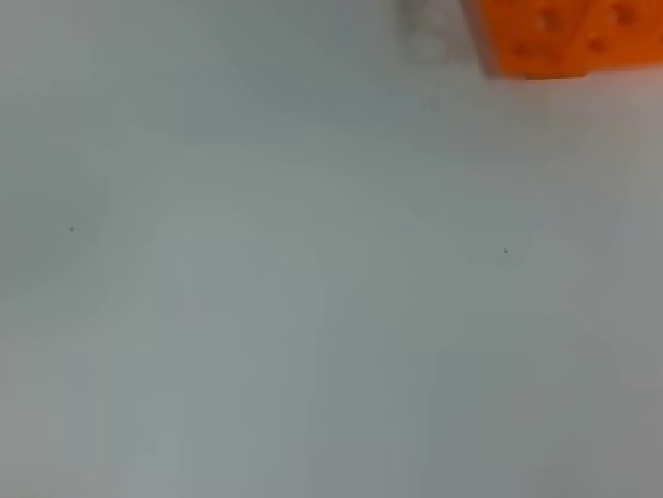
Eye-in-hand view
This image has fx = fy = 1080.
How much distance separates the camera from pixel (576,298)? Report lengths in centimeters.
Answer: About 39.1cm from the camera.
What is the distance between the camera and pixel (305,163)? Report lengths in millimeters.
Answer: The camera is 406mm from pixel (305,163).
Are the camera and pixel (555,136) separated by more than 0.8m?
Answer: no
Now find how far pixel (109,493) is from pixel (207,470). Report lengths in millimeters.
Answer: That's roughly 30mm.
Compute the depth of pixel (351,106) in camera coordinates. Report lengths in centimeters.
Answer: Depth: 42.6cm.
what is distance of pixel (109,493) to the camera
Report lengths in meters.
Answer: Roughly 0.326m from the viewpoint.
